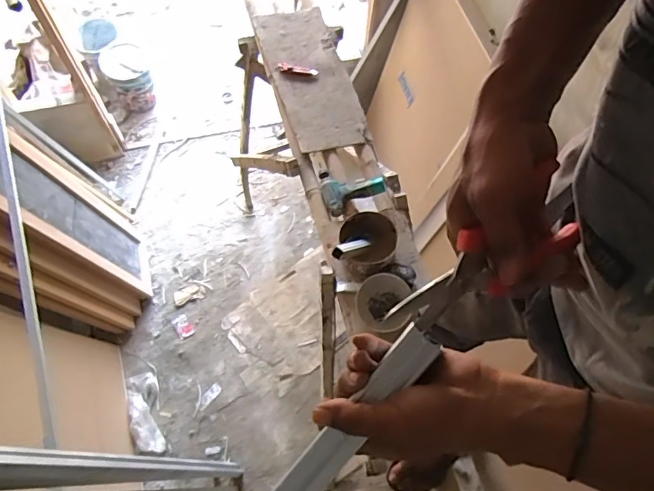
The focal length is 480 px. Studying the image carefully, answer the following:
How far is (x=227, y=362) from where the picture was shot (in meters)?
2.739

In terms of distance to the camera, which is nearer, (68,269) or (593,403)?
(593,403)

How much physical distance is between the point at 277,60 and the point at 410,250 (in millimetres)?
954

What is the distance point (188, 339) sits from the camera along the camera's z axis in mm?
2778

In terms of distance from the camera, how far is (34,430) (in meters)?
2.202

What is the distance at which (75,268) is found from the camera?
7.509 ft

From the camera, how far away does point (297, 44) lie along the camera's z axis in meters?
1.941

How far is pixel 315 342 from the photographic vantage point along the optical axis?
2841mm

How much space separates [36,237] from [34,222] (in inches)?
2.35

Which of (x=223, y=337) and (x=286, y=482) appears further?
(x=223, y=337)

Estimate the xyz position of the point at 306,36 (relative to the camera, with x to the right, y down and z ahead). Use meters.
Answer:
(-0.081, -0.849, 1.966)

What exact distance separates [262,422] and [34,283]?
4.263ft

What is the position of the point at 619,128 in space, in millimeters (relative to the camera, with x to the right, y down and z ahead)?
(172, -69, 284)

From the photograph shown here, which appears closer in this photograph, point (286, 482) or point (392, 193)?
point (286, 482)

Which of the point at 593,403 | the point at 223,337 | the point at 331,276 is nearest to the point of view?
the point at 593,403

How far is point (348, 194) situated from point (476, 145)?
1239 mm

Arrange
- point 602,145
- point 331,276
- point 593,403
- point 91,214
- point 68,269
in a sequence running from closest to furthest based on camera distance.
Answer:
point 602,145 < point 593,403 < point 331,276 < point 68,269 < point 91,214

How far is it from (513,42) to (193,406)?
8.575ft

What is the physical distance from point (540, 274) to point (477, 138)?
11.7cm

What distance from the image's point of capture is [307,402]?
2.664 meters

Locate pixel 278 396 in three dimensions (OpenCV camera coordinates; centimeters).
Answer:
(-26.7, 83.0, 266.2)

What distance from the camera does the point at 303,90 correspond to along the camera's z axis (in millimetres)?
1828

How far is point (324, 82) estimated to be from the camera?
1.863 metres
